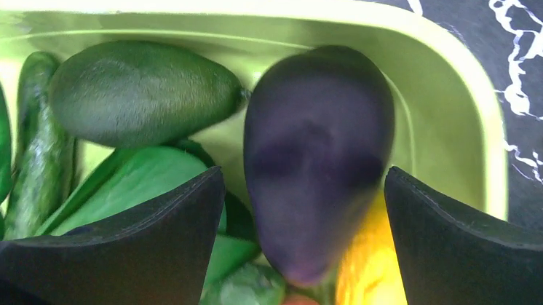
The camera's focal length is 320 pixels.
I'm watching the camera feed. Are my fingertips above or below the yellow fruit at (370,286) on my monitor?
The fingertips appear above the yellow fruit at (370,286) in the picture.
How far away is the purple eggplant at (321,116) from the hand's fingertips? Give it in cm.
It's 3.3 cm.
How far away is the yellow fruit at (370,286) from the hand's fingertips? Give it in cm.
It's 8.2 cm.
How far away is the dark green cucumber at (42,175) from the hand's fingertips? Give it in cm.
It's 16.0 cm.
